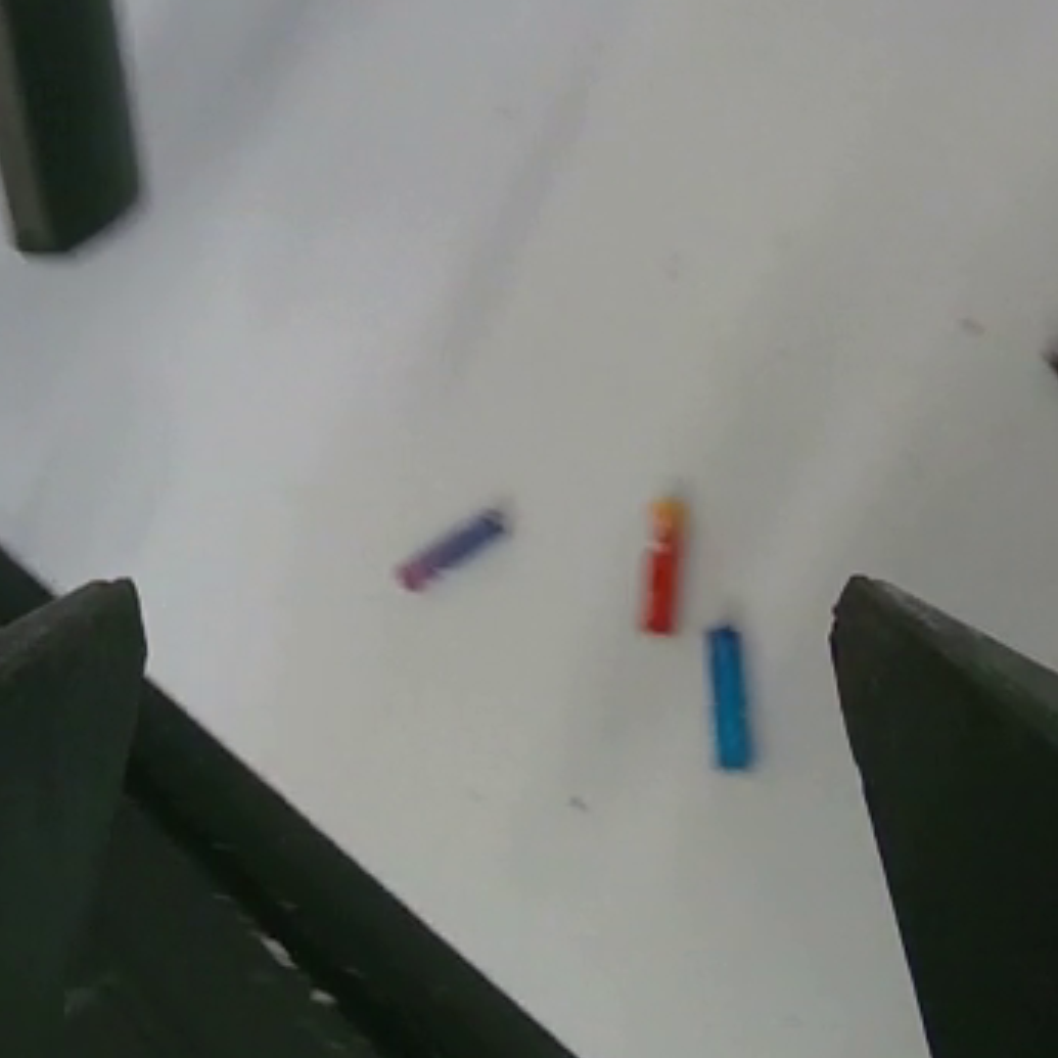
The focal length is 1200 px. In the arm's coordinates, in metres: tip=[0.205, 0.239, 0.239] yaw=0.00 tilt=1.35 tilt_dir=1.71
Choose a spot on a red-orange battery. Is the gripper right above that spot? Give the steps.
Red-orange battery: pixel (670, 513)
Spot straight below the gripper: (935, 818)
Offset right in the image ~ -0.067 m
Offset up in the image ~ 0.101 m
Image right, in the arm's axes = (cos(yaw), sin(yaw)) = (cos(0.00), sin(0.00)) = (1.000, 0.000)
Image up, in the arm's axes = (-sin(yaw), cos(yaw)) = (0.000, 1.000)
Move = offset right * image right + offset up * image up = -0.067 * (1.000, 0.000) + 0.101 * (0.000, 1.000) = (-0.067, 0.101) m
Target = tip + move = (0.205, 0.239) + (-0.067, 0.101) = (0.138, 0.340) m
Length of the move = sqrt((-0.067)**2 + 0.101**2) = 0.121 m
Lined up (within 0.02 m)? 0.121 >= 0.02, so no
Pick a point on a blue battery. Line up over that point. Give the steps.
Blue battery: pixel (722, 642)
Spot straight below the gripper: (935, 818)
Offset right in the image ~ -0.053 m
Offset up in the image ~ 0.056 m
Image right, in the arm's axes = (cos(yaw), sin(yaw)) = (cos(0.00), sin(0.00)) = (1.000, 0.000)
Image up, in the arm's axes = (-sin(yaw), cos(yaw)) = (0.000, 1.000)
Move = offset right * image right + offset up * image up = -0.053 * (1.000, 0.000) + 0.056 * (0.000, 1.000) = (-0.053, 0.056) m
Target = tip + move = (0.205, 0.239) + (-0.053, 0.056) = (0.152, 0.295) m
Length of the move = sqrt((-0.053)**2 + 0.056**2) = 0.077 m
Lined up before moving (within 0.02 m)? 0.077 >= 0.02, so no
